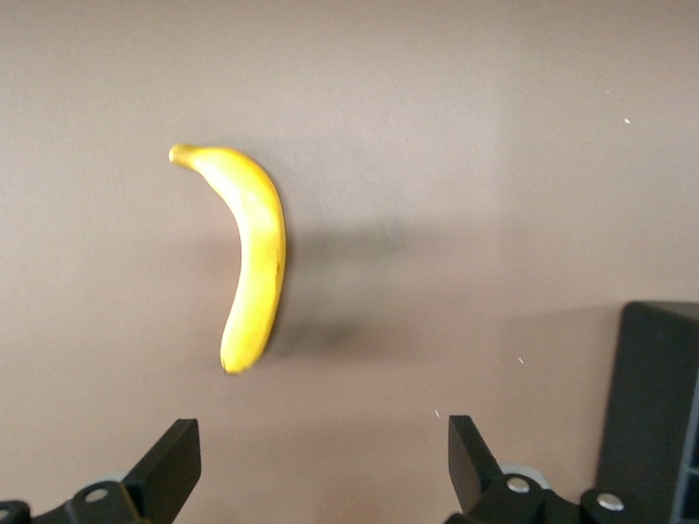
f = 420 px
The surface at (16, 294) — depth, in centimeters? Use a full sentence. Measured from the camera, the surface at (16, 294) is 36.2 cm away.
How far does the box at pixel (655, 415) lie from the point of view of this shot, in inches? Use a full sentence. Along the camera's viewing axis, the box at pixel (655, 415) is 12.8 in out.
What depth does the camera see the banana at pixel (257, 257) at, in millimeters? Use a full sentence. The banana at pixel (257, 257) is at a depth of 322 mm.
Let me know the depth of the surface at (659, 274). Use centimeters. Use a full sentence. Relative to the camera, the surface at (659, 274) sits at a depth of 36.7 cm.
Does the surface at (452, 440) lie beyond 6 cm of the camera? yes
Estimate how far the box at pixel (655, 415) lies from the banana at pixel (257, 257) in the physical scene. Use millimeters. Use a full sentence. The real-world distance between the banana at pixel (257, 257) and the box at pixel (655, 415) is approximately 332 mm.
